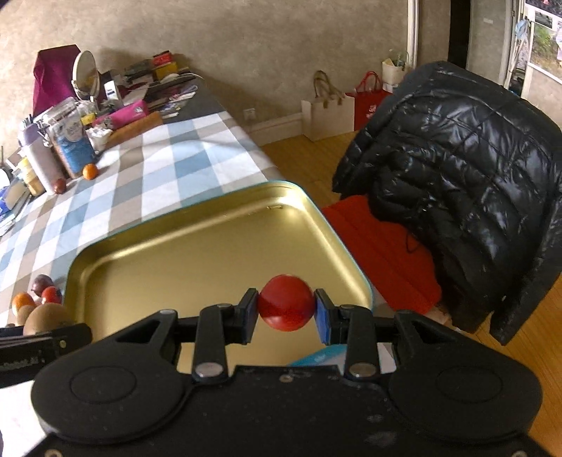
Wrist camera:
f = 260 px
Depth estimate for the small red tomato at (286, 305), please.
119 mm.
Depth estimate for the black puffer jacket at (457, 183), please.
512 mm.
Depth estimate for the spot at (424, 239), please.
581 mm.
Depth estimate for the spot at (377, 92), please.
1850 mm.
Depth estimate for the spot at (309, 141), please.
1894 mm.
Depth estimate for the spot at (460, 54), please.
2442 mm.
